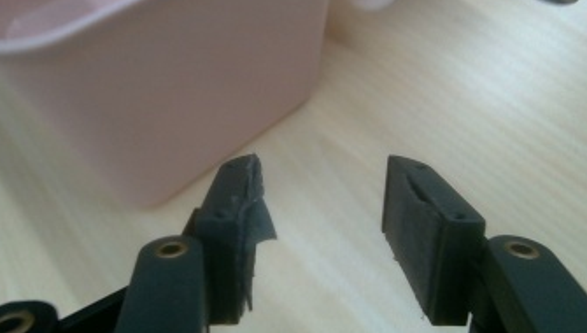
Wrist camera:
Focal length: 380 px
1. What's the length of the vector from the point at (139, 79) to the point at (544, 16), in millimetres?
~324 millimetres
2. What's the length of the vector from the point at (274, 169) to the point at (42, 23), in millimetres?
~209 millimetres
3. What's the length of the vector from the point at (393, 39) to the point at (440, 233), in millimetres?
~252 millimetres
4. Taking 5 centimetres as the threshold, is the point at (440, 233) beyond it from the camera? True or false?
true
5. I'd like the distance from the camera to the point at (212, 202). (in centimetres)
~8 centimetres
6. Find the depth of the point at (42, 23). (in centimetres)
~28 centimetres
